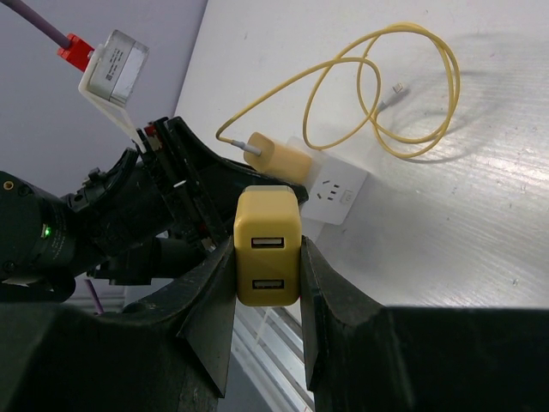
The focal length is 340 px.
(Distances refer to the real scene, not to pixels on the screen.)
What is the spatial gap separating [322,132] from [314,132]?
14 millimetres

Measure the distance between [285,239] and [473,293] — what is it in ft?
0.584

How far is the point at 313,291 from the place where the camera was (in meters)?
0.088

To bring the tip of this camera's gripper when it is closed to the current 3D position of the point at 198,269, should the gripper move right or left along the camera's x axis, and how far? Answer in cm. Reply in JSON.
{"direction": "left", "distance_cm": 2.1}

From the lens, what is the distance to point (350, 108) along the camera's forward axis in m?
0.349

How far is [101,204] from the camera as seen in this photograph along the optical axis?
0.239 m

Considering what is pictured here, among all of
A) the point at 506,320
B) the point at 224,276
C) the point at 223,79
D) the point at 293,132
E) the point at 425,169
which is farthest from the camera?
the point at 223,79

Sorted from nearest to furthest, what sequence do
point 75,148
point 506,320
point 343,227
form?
point 506,320, point 343,227, point 75,148

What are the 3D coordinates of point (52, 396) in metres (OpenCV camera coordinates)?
(-0.021, 0.017, 0.030)

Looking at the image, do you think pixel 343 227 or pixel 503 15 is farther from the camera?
pixel 343 227

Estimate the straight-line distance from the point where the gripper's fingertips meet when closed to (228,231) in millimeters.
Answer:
99

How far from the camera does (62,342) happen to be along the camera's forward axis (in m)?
0.033

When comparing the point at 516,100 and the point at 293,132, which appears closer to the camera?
the point at 516,100

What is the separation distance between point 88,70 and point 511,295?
304 mm

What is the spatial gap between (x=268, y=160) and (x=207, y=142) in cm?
35.2

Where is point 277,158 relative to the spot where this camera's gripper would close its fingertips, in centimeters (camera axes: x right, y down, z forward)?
(0.2, -5.6, 12.8)

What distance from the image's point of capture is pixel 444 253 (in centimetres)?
25.4

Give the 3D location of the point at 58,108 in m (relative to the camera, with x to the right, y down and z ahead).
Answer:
(-0.419, -0.180, 0.627)

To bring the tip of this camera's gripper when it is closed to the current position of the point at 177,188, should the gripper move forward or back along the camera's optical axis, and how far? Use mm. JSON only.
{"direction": "forward", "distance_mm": 79}

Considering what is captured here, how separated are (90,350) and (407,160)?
292 mm

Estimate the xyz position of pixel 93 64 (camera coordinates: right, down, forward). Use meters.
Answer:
(-0.117, -0.086, 0.207)

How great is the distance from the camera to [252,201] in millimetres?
141

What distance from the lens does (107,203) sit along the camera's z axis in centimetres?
24.0

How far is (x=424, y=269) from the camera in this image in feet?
0.864

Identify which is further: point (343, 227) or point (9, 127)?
point (9, 127)

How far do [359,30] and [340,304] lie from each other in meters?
0.354

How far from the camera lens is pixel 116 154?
0.711 meters
